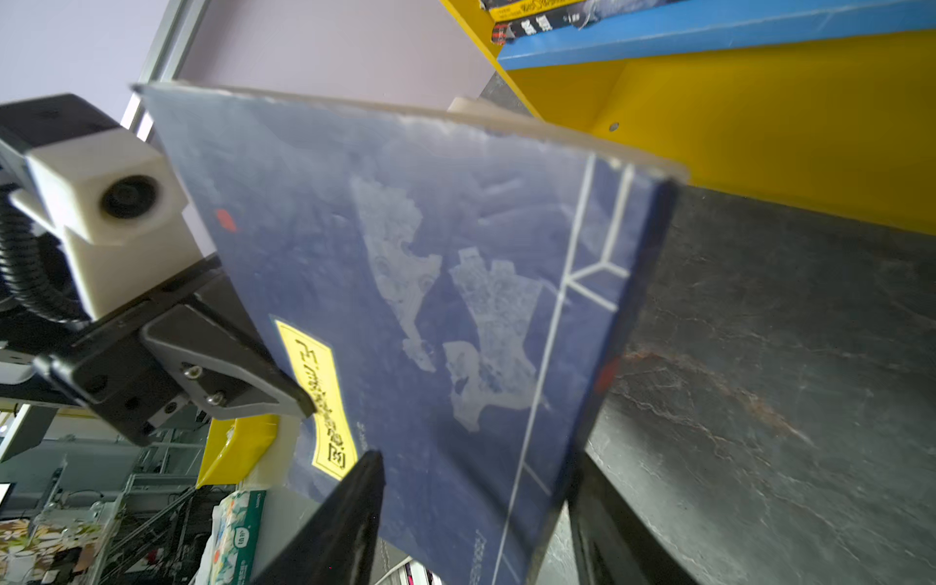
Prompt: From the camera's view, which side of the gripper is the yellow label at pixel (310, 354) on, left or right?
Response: left

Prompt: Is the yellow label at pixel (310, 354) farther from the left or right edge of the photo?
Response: right

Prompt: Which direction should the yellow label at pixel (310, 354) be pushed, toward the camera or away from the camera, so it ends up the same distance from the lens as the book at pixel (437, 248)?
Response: toward the camera

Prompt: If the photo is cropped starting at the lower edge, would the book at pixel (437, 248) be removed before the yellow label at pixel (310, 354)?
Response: no

